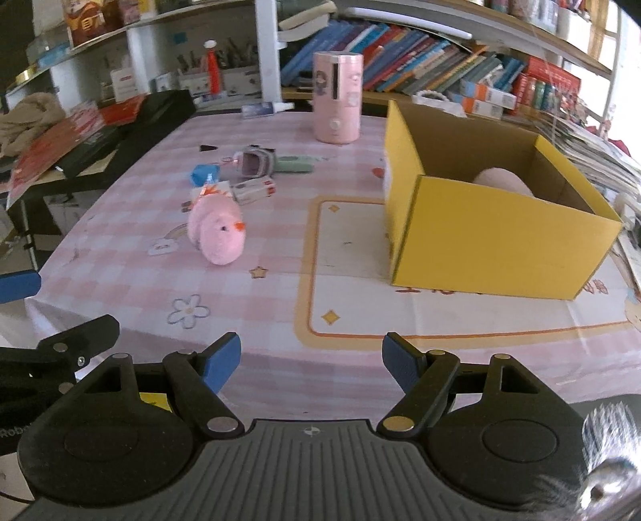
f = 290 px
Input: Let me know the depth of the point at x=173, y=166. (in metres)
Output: ~0.457 m
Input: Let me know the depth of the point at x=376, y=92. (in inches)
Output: ~25.4 in
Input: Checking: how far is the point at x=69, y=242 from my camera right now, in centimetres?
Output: ~33.0 cm
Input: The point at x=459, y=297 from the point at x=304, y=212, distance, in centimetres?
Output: ~19.9 cm
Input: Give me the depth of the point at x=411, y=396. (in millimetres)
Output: ~67 mm
